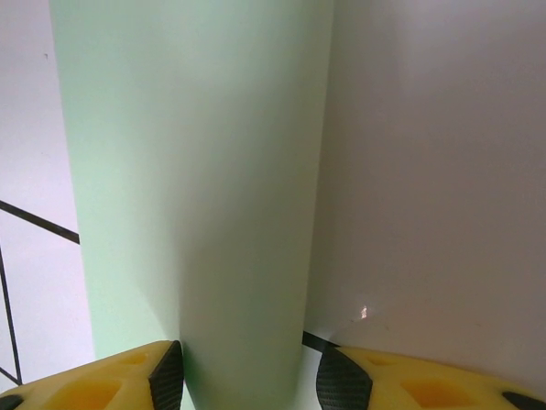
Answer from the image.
Operator: Operator check: the pale mint-green paper at 194,96 left or right of TCP? Tell me briefly.
Robot: Confirmed: left.
Operator: Along the approach vector, what's the offset from the TCP to the pale mint-green paper at 194,96, in cm? Tell me briefly.
Robot: About 1.2 centimeters.
Operator: For the pale mint-green paper at 194,96, give the up-or-down offset from the gripper's boresight in the wrist image. Give it in cm. Answer in a sentence.
Robot: Jog 6.2 centimeters up.
